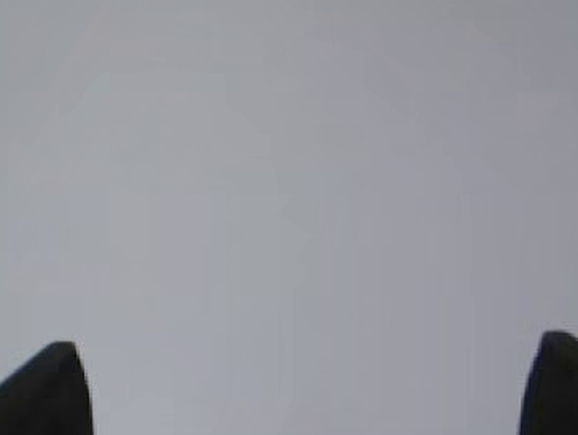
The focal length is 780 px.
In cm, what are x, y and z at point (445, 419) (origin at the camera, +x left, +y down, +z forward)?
(-3.8, 4.9, 18.6)

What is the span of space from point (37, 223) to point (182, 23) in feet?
0.28

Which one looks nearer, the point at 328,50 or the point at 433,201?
the point at 433,201

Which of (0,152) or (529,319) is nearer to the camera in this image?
(529,319)

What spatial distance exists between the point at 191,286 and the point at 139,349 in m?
0.02

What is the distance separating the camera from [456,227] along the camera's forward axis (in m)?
0.21

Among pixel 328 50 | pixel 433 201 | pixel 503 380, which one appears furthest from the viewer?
pixel 328 50

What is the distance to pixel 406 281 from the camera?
0.21 meters

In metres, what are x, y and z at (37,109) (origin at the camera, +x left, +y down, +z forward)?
(0.077, -0.033, 0.244)

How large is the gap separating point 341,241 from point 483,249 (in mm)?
39

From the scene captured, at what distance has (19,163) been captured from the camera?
0.23 metres

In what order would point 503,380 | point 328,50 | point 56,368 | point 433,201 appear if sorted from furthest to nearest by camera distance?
point 328,50
point 433,201
point 503,380
point 56,368

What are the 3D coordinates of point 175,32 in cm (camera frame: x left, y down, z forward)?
(3.7, -6.0, 26.0)

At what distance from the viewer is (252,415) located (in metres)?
0.19

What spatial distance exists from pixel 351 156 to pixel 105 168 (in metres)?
0.07

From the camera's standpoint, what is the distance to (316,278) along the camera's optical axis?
0.21m

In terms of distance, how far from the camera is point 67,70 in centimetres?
25.2

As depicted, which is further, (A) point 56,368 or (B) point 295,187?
(B) point 295,187

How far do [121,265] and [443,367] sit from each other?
0.09 metres

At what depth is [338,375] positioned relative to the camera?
0.633 ft

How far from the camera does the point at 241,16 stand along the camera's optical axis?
0.862ft

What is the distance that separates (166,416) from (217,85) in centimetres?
10.7

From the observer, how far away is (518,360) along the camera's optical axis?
193 millimetres
